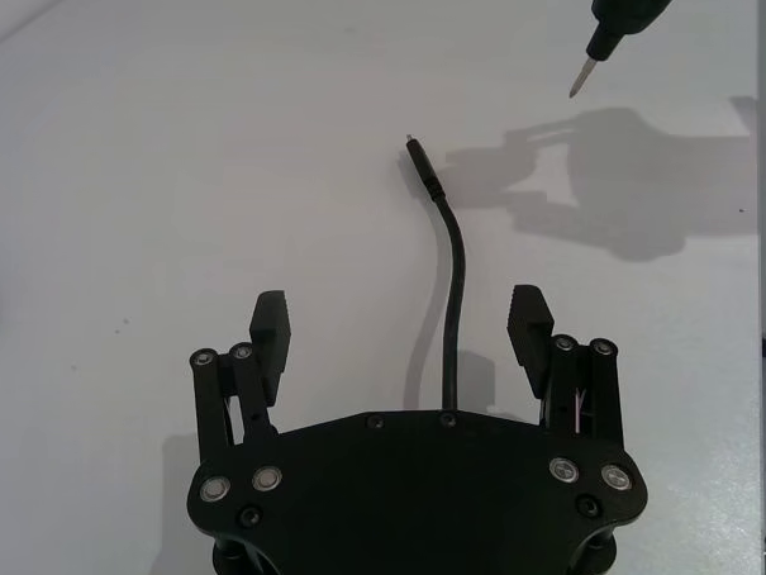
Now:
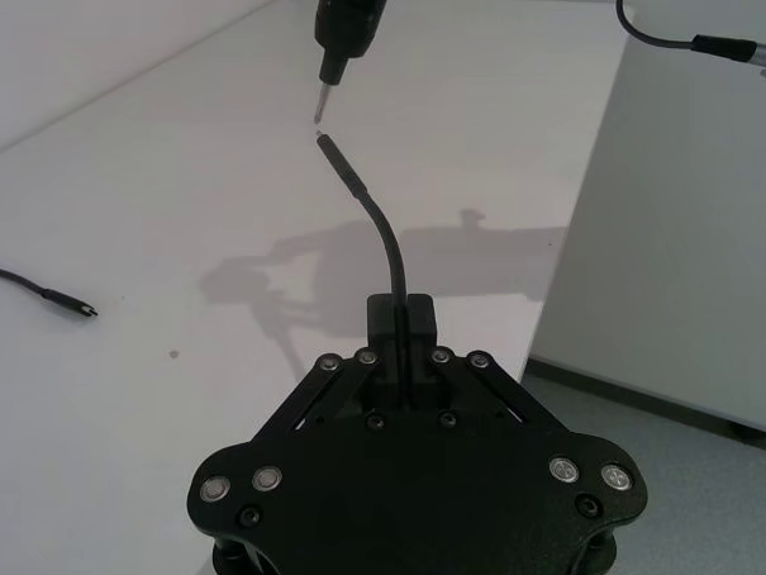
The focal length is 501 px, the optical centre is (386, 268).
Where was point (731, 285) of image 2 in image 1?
out of view
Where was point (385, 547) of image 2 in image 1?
on the gripper
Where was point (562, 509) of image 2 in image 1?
on the gripper
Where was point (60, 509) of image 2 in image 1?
out of view
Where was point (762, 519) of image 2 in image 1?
out of view
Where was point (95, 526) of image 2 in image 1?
out of view
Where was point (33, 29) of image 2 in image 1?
out of view
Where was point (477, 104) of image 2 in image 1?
out of view
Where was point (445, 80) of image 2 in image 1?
out of view
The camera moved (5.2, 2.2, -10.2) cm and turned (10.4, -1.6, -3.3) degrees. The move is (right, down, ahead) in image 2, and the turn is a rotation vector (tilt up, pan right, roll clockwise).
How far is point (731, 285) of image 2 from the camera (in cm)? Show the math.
In image 1: out of view, so can't triangulate
Depth ≈ 67.6 cm
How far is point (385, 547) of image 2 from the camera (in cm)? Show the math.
In image 1: it moves with the camera, so can't triangulate
Depth ≈ 8.3 cm
